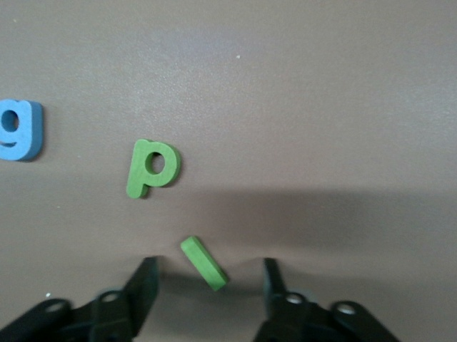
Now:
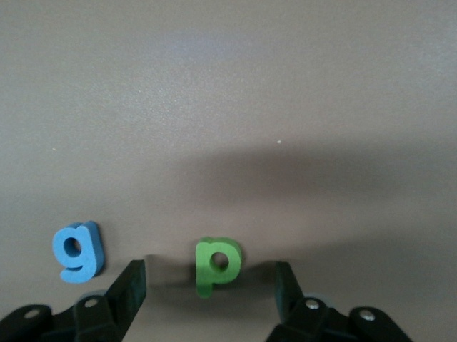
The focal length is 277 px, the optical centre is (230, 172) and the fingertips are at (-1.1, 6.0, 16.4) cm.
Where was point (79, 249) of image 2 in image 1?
[17, 126]
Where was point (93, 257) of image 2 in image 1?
[30, 136]
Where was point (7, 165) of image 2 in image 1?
out of view
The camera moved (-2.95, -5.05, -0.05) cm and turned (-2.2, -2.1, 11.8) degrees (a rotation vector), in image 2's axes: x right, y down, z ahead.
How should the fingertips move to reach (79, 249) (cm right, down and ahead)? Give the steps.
In image 1: (17, 126)
Lens distortion: small
With the camera's turn undone = (17, 126) rotated by (2.2, 2.1, -11.8) degrees = (26, 159)
Shift in y = 159 − 249 = -90 px
Pixels from centre = 159 − 172 = -13 px
Depth = (focal length × move down − pixels from centre × move ahead) / shift = (277 × (-5.05) − (-13) × (-0.05)) / (-90) = (-1398.85 − 0.65) / (-90) = -1399.5 / (-90) = 15.6 cm
Right of the camera = (x − centre x) × depth / focal length = (79 − 230) × 15.6 / 277 = -8.5 cm
Down from the camera = (y − centre y) × depth / focal length = (249 − 172) × 15.6 / 277 = 4.3 cm
From the fingertips = (right, down, depth) − fingertips = (-8.5, 4.3, 15.6) − (-1.1, 6.0, 16.4) = (-7.4, -1.7, -0.8) cm
Would closing now pinch that exact spot? no
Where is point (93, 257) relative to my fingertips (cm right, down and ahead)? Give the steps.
In image 1: (30, 136)
Lens distortion: small
With the camera's turn undone = (30, 136) rotated by (2.2, 2.1, -11.8) degrees = (40, 166)
Shift in y = 166 − 257 = -91 px
Pixels from centre = 166 − 172 = -6 px
Depth = (focal length × move down − pixels from centre × move ahead) / shift = (277 × (-5.05) − (-6) × (-0.05)) / (-91) = (-1398.85 − 0.3) / (-91) = -1399.15 / (-91) = 15.4 cm
Right of the camera = (x − centre x) × depth / focal length = (93 − 230) × 15.4 / 277 = -7.6 cm
Down from the camera = (y − centre y) × depth / focal length = (257 − 172) × 15.4 / 277 = 4.7 cm
From the fingertips = (right, down, depth) − fingertips = (-7.6, 4.7, 15.4) − (-1.1, 6.0, 16.4) = (-6.5, -1.3, -1.0) cm
Would closing now pinch that exact spot? no
